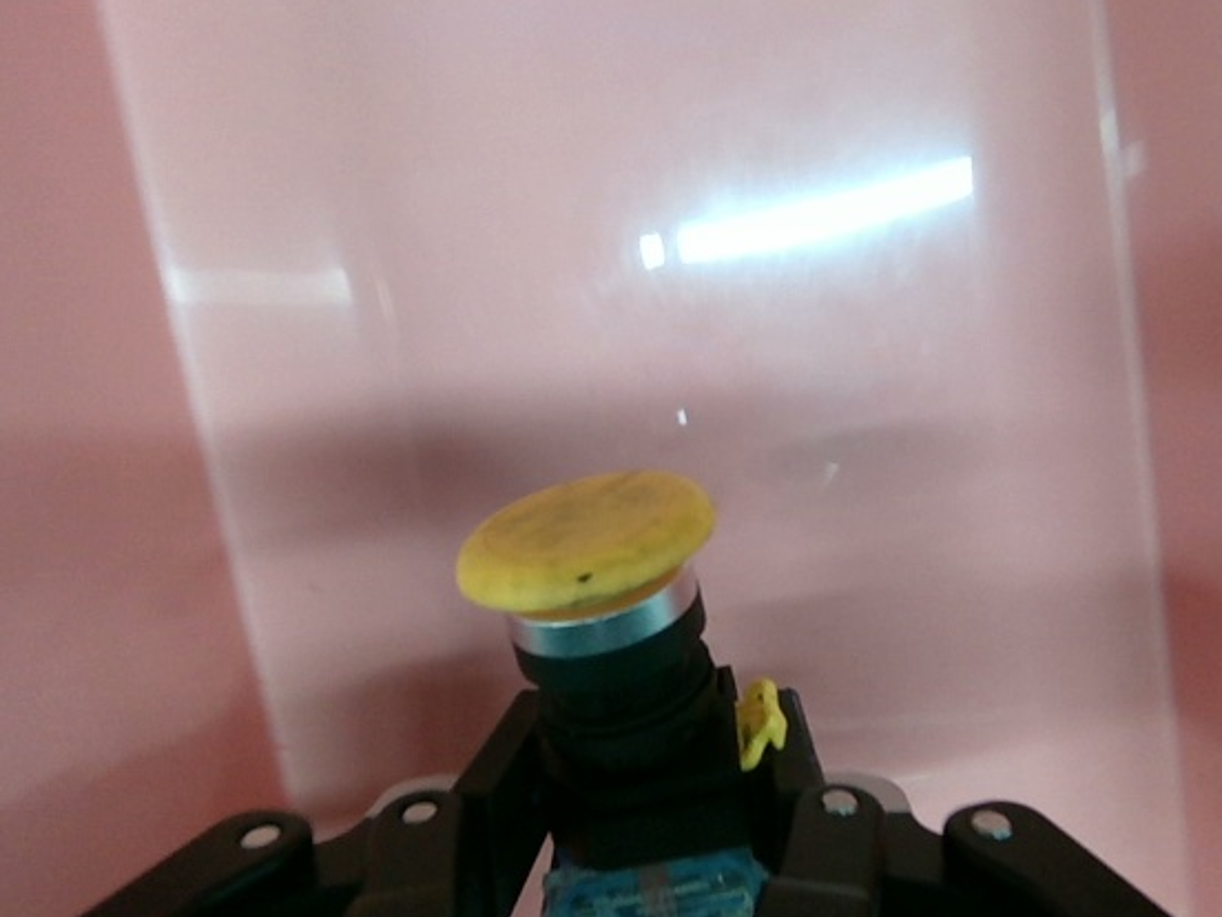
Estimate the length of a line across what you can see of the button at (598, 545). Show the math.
True span ~ 4.0 cm
Edge pixels: (457, 572), (714, 524)
Span in pixels = sqrt((714 - 457)**2 + (572 - 524)**2) = 261 px
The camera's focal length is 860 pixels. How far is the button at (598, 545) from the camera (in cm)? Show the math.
Depth = focal length * true span / span in pixels = 860 * 4.0 / 261 = 13.2 cm
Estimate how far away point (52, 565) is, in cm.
15.9
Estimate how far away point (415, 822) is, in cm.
11.5
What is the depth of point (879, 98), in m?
0.19
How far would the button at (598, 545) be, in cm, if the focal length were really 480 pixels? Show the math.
Depth = focal length * true span / span in pixels = 480 * 4.0 / 261 = 7.4 cm
